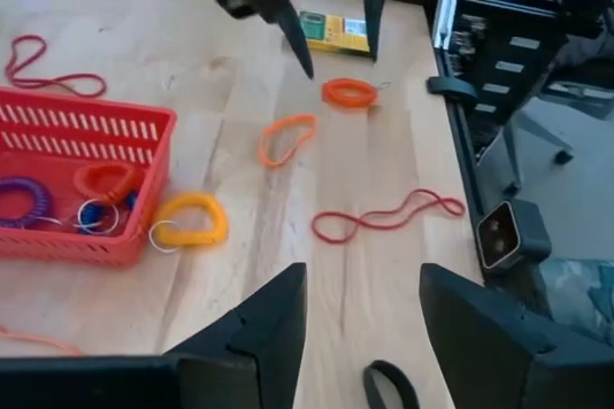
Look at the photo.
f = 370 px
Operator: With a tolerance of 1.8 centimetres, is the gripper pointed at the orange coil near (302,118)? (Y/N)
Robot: N
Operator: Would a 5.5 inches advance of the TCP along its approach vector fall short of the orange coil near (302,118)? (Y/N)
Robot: Y
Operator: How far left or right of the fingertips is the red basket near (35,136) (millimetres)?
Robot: left by 232 millimetres
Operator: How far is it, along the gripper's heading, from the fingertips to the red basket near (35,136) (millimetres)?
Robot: 181 millimetres
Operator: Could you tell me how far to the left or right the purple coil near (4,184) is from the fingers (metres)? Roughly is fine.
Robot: left by 0.24 metres
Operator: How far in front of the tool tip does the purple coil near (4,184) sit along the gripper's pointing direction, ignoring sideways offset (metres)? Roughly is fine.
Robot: 0.16 metres
